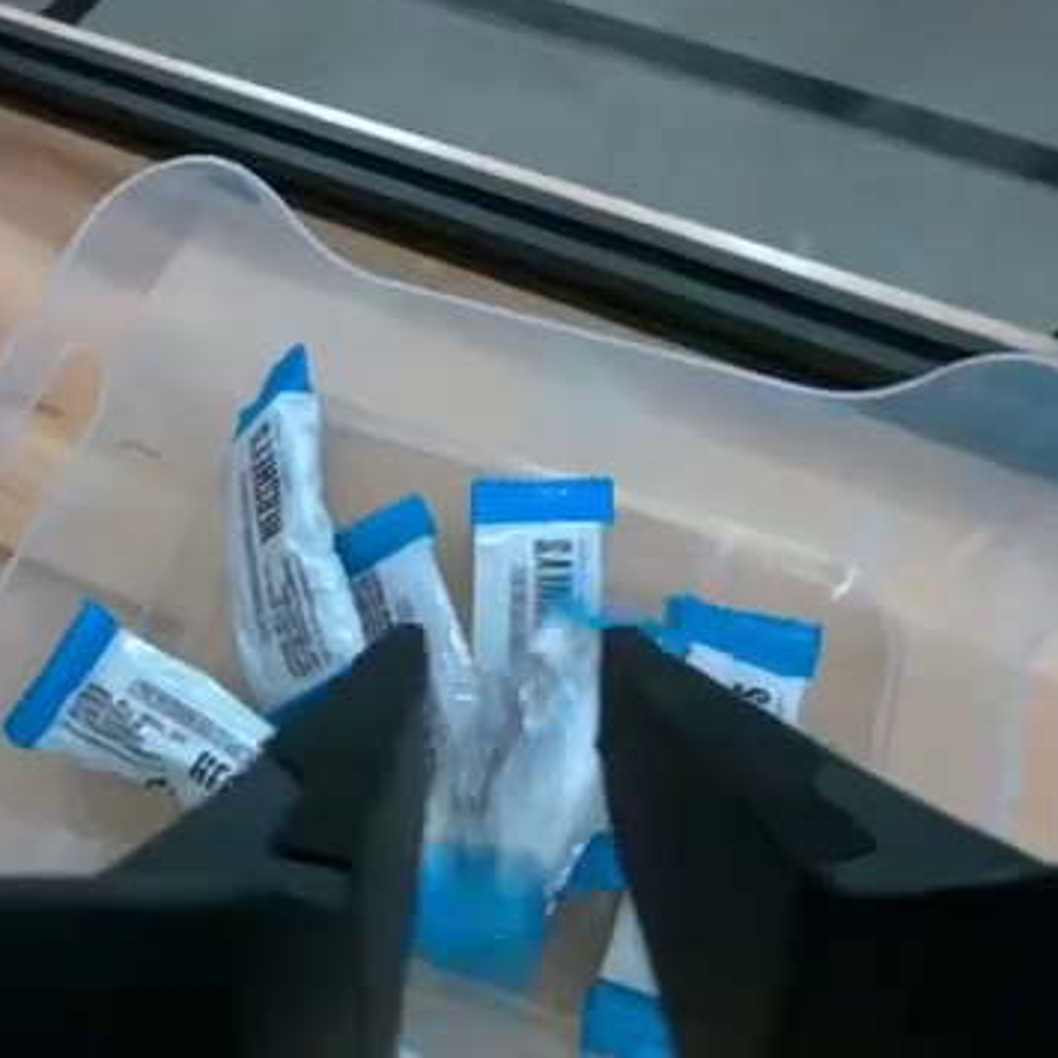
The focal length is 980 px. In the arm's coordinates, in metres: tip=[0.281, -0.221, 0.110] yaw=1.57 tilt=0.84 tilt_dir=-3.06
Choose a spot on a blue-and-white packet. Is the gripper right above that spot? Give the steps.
Blue-and-white packet: at (514, 773)
Spot straight below the gripper: (541, 824)
Error right in the picture ≈ -0.005 m
Error up in the picture ≈ 0.010 m
Picture right, in the arm's axes = (cos(yaw), sin(yaw)) = (cos(1.57), sin(1.57)) = (0.001, 1.000)
Picture up, in the arm's axes = (-sin(yaw), cos(yaw)) = (-1.000, 0.001)
Move = error right · picture right + error up · picture up = -0.005 · (0.001, 1.000) + 0.010 · (-1.000, 0.001) = (-0.010, -0.005) m
New position = tip + move = (0.281, -0.221) + (-0.010, -0.005) = (0.271, -0.226) m
Length of the move = √((-0.010)² + (-0.005)²) = 0.011 m
Lined up (within 0.02 m)? 0.011 < 0.02, so yes
